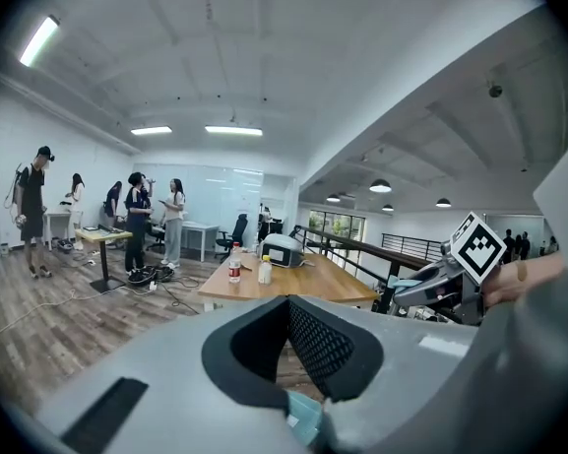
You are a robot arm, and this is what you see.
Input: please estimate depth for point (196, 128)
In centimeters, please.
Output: Close to 355.4cm.
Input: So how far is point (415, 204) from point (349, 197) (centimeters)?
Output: My estimate is 319.7cm.
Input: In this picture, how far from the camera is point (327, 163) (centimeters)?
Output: It's 230.9cm away.
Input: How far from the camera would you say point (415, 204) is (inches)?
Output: Approximately 211.7in.
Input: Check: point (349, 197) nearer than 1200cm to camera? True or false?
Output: True
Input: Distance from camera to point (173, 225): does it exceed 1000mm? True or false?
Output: True
